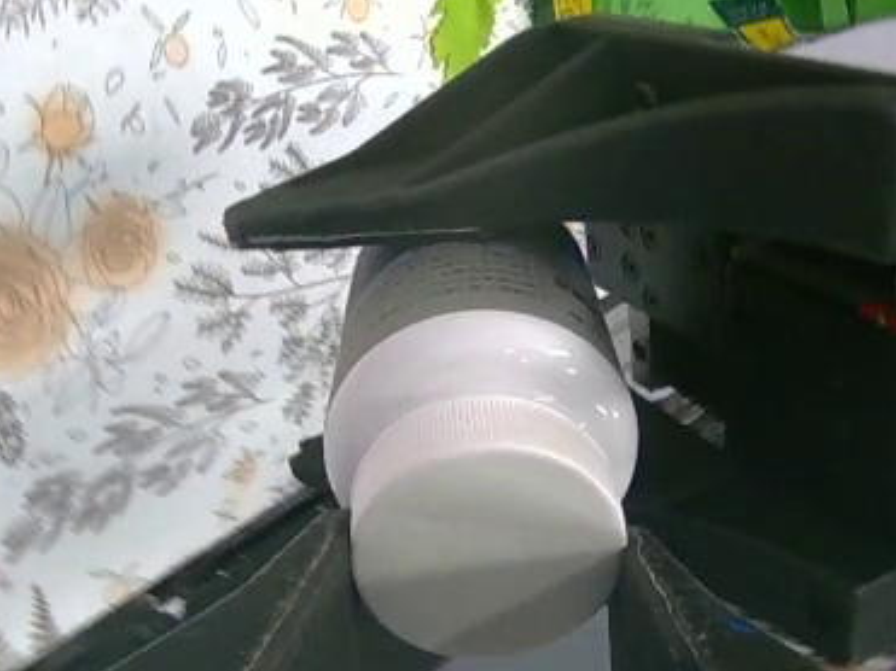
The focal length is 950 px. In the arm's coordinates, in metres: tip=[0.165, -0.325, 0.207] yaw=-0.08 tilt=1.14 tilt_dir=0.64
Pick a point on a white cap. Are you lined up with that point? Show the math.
White cap: pixel (491, 527)
Spot straight below the gripper: (486, 543)
Gap right in the image ≈ -0.017 m
Gap up in the image ≈ 0.010 m
Image right, in the arm's axes = (cos(yaw), sin(yaw)) = (cos(-0.08), sin(-0.08)) = (0.997, -0.080)
Image up, in the arm's axes = (-sin(yaw), cos(yaw)) = (0.080, 0.997)
Move = gap right * image right + gap up * image up = -0.017 * (0.997, -0.080) + 0.010 * (0.080, 0.997) = (-0.016, 0.011) m
Target = tip + move = (0.165, -0.325) + (-0.016, 0.011) = (0.149, -0.314) m
Length of the move = sqrt((-0.016)^2 + 0.011^2) = 0.019 m
Lined up (within 0.02 m)? 0.019 < 0.02, so yes
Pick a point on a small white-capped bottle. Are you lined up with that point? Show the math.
Small white-capped bottle: pixel (479, 442)
Spot straight below the gripper: (486, 543)
Gap right in the image ≈ -0.020 m
Gap up in the image ≈ 0.021 m
Image right, in the arm's axes = (cos(yaw), sin(yaw)) = (cos(-0.08), sin(-0.08)) = (0.997, -0.080)
Image up, in the arm's axes = (-sin(yaw), cos(yaw)) = (0.080, 0.997)
Move = gap right * image right + gap up * image up = -0.020 * (0.997, -0.080) + 0.021 * (0.080, 0.997) = (-0.018, 0.023) m
Target = tip + move = (0.165, -0.325) + (-0.018, 0.023) = (0.147, -0.302) m
Length of the move = sqrt((-0.018)^2 + 0.023^2) = 0.029 m
Lined up (within 0.02 m)? 0.029 >= 0.02, so no
